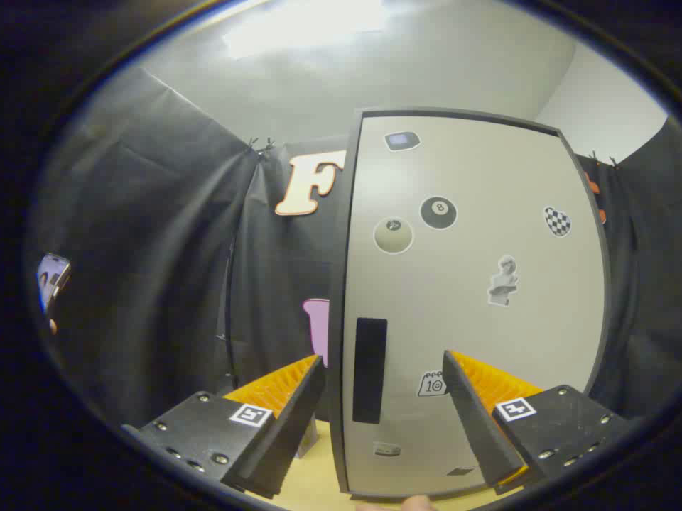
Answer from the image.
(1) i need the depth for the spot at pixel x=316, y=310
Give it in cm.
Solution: 67.7 cm.
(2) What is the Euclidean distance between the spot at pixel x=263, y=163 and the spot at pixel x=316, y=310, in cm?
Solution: 78.0 cm.
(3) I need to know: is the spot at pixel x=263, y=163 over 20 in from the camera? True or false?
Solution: True.
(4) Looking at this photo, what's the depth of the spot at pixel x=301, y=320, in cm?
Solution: 67.9 cm.
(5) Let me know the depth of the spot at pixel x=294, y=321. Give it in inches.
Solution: 26.8 in.
